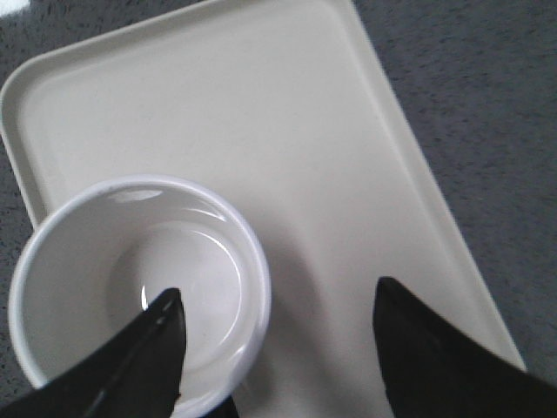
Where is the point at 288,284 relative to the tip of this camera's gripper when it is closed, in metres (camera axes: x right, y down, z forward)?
(0.003, 0.017, 0.129)

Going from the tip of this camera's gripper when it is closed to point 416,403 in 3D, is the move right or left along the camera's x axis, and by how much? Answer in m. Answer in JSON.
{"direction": "right", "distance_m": 0.028}

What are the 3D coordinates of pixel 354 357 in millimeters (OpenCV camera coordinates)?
(41, 89, 242)

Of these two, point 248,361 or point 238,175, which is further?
point 238,175

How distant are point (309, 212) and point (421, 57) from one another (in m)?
0.13

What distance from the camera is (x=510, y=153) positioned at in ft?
0.90

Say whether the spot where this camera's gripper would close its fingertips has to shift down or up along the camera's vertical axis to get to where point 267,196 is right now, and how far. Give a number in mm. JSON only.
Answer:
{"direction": "up", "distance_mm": 34}

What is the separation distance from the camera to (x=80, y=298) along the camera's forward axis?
19.5 cm

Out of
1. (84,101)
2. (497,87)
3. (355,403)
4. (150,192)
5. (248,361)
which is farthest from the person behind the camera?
(497,87)

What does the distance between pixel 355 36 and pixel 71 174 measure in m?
0.20

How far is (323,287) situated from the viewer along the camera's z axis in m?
0.25

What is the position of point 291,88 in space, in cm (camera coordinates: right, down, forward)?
(0.7, -7.0, 27.0)

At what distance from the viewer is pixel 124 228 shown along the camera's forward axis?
0.21 meters

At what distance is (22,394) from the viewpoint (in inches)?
9.02

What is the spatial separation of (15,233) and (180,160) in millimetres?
101

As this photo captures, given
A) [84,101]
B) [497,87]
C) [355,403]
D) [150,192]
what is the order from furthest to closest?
[497,87] → [84,101] → [355,403] → [150,192]

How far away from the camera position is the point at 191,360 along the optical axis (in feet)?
0.76

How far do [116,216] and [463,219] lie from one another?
19.8 cm

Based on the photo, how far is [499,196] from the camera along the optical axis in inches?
10.51

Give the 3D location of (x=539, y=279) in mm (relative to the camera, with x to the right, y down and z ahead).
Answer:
(155, 48, 259)

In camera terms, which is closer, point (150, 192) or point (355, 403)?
point (150, 192)

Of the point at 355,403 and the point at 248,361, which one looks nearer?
the point at 248,361

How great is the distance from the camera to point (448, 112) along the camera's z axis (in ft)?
0.91

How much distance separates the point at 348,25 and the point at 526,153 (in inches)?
5.53

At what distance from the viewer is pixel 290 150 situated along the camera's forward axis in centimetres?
26.2

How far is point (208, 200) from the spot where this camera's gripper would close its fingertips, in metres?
0.07

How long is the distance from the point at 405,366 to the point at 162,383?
0.180 feet
